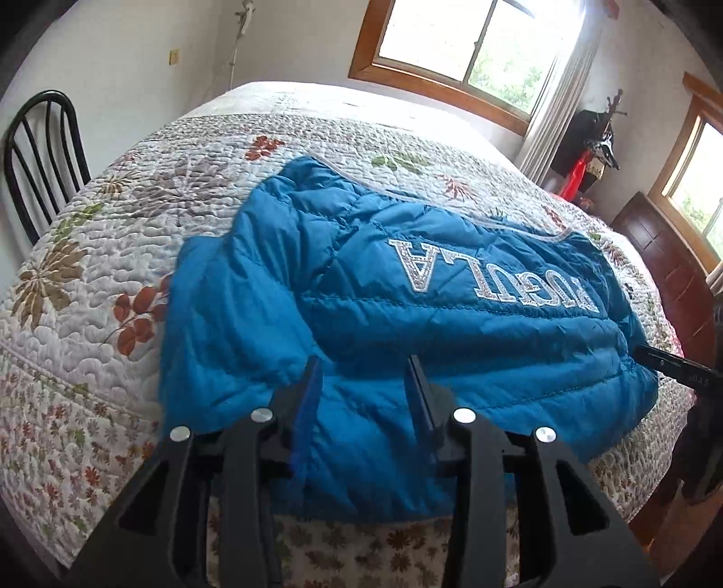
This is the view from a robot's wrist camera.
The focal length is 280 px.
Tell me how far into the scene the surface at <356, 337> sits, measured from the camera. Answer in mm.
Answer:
142 mm.
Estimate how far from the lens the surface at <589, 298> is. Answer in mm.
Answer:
216 mm.
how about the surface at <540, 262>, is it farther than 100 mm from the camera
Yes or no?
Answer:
Yes.
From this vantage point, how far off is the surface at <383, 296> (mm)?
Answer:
155 mm.
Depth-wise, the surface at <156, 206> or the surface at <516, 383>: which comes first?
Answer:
The surface at <516, 383>.
